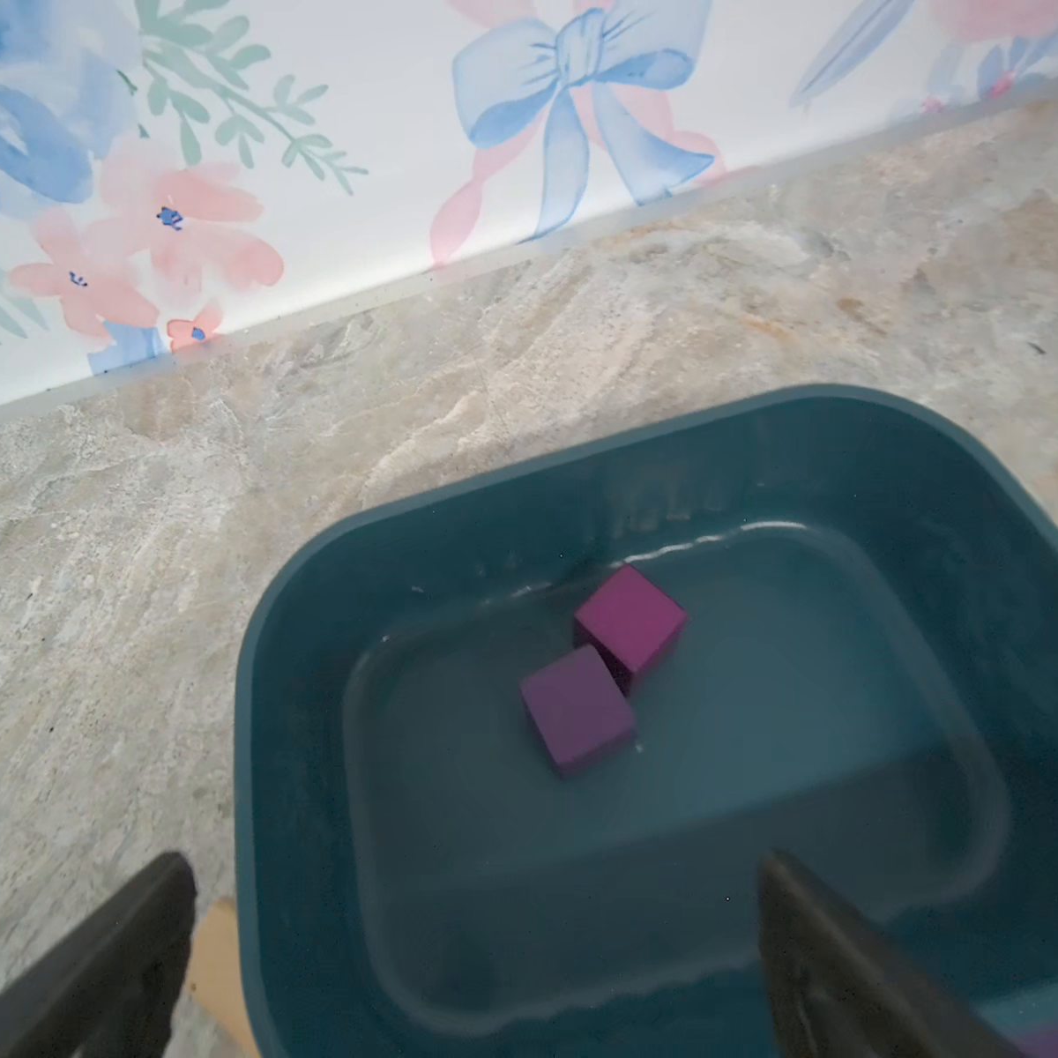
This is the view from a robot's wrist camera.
> Not the length, the width: how wide is the purple brick at pixel (574, 703) (inches)?
Approx. 1.2 inches.
